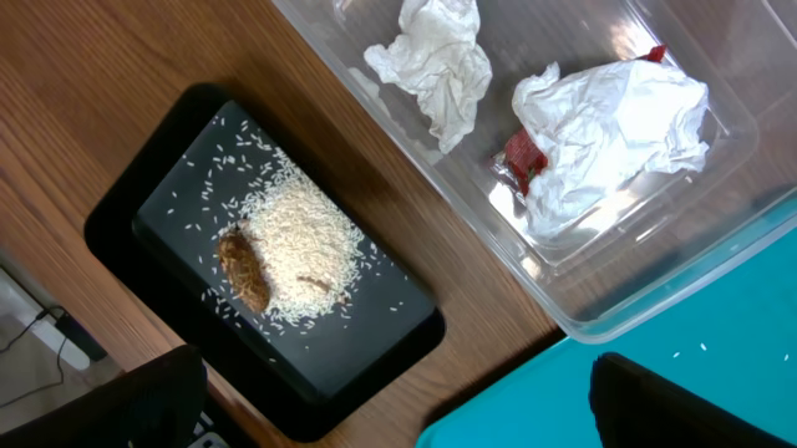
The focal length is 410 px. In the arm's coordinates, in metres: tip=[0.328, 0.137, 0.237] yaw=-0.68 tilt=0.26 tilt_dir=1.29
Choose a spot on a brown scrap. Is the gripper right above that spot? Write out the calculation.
Brown scrap: pixel (245, 270)
Going straight down, the gripper lands at: (430, 203)
Offset right in the picture ≈ -0.155 m
Offset up in the picture ≈ -0.060 m
Picture right, in the arm's axes = (cos(yaw), sin(yaw)) = (cos(-0.68), sin(-0.68)) = (0.778, -0.629)
Picture up, in the arm's axes = (-sin(yaw), cos(yaw)) = (0.629, 0.778)
Move = offset right · picture right + offset up · picture up = -0.155 · (0.778, -0.629) + (-0.060) · (0.629, 0.778) = (-0.158, 0.051) m
Goal = tip + move = (0.328, 0.137) + (-0.158, 0.051) = (0.170, 0.188) m
Length of the move = √((-0.158)² + 0.051²) = 0.166 m
Lined up (within 0.02 m)? 0.166 ≥ 0.02, so no
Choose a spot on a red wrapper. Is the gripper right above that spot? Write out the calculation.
Red wrapper: pixel (523, 156)
Going straight down, the gripper lands at: (430, 203)
Offset right in the picture ≈ 0.064 m
Offset up in the picture ≈ 0.042 m
Picture right, in the arm's axes = (cos(yaw), sin(yaw)) = (cos(-0.68), sin(-0.68)) = (0.778, -0.629)
Picture up, in the arm's axes = (-sin(yaw), cos(yaw)) = (0.629, 0.778)
Move = offset right · picture right + offset up · picture up = 0.064 · (0.778, -0.629) + 0.042 · (0.629, 0.778) = (0.076, -0.008) m
Goal = tip + move = (0.328, 0.137) + (0.076, -0.008) = (0.404, 0.129) m
Length of the move = √(0.076² + (-0.008)²) = 0.076 m
Lined up (within 0.02 m)? 0.076 ≥ 0.02, so no
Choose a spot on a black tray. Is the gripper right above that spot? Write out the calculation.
Black tray: pixel (148, 204)
Going straight down, the gripper lands at: (430, 203)
Offset right in the picture ≈ -0.251 m
Offset up in the picture ≈ -0.008 m
Picture right, in the arm's axes = (cos(yaw), sin(yaw)) = (cos(-0.68), sin(-0.68)) = (0.778, -0.629)
Picture up, in the arm's axes = (-sin(yaw), cos(yaw)) = (0.629, 0.778)
Move = offset right · picture right + offset up · picture up = -0.251 · (0.778, -0.629) + (-0.008) · (0.629, 0.778) = (-0.200, 0.152) m
Goal = tip + move = (0.328, 0.137) + (-0.200, 0.152) = (0.128, 0.289) m
Length of the move = √((-0.200)² + 0.152²) = 0.251 m
Lined up (within 0.02 m)? 0.251 ≥ 0.02, so no
